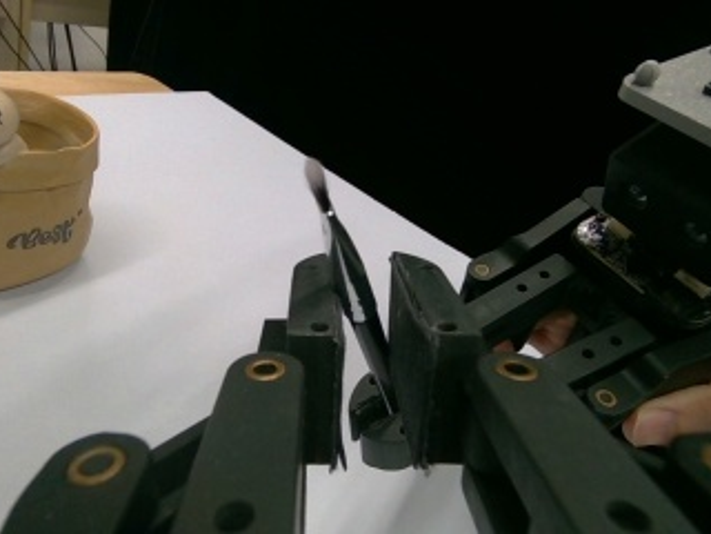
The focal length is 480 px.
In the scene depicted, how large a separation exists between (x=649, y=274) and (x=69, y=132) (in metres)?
0.269

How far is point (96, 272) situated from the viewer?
0.263m

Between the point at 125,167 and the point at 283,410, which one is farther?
the point at 125,167

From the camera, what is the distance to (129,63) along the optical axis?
1.293m

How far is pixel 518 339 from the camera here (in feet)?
0.584

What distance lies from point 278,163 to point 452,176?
53.9 cm

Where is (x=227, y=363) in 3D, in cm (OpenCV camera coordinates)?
(-6.8, 5.1, 25.2)

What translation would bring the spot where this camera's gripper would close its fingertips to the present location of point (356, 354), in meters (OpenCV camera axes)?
(0.000, 0.047, 0.184)

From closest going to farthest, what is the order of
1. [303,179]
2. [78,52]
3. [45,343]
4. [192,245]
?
[45,343] → [192,245] → [303,179] → [78,52]

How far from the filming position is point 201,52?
1.172 meters

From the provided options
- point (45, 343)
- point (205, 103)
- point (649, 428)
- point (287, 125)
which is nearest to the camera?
point (649, 428)

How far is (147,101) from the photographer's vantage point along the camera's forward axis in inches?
18.88

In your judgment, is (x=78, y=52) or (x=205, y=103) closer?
(x=205, y=103)

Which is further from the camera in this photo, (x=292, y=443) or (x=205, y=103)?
(x=205, y=103)

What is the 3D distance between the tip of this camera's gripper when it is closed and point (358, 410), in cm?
4.0

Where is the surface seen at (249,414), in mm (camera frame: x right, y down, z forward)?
(-14, 19, 62)

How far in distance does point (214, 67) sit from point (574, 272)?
46.84 inches

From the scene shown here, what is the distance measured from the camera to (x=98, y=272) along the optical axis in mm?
264

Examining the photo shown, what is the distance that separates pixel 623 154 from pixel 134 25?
143.1cm

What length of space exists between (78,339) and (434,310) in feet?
0.671

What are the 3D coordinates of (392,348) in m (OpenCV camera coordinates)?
(0.008, 0.017, 0.105)

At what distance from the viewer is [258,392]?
0.218ft

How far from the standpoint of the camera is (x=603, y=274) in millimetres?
166

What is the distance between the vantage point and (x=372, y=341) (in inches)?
4.19

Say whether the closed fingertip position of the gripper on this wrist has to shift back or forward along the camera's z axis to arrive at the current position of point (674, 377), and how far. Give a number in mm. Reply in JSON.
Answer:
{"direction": "forward", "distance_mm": 28}

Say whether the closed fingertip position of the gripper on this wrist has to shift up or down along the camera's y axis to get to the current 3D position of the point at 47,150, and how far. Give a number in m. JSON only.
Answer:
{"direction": "up", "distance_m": 0.071}

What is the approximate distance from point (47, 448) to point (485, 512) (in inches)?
7.09
